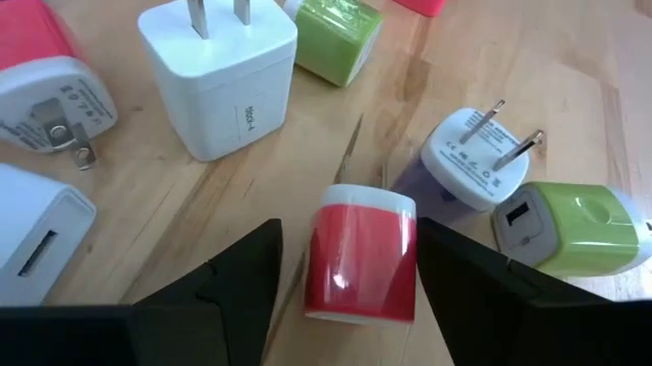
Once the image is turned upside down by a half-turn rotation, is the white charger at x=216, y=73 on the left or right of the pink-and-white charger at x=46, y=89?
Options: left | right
left
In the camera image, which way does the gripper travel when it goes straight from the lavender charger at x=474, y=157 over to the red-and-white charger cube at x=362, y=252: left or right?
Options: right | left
left
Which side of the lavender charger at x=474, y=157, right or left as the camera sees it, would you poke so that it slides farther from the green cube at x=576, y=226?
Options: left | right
right
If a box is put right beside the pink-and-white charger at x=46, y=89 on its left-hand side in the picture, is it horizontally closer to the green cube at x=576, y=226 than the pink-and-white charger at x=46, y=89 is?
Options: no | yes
no
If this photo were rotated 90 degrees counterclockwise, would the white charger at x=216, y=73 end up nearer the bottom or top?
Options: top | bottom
bottom
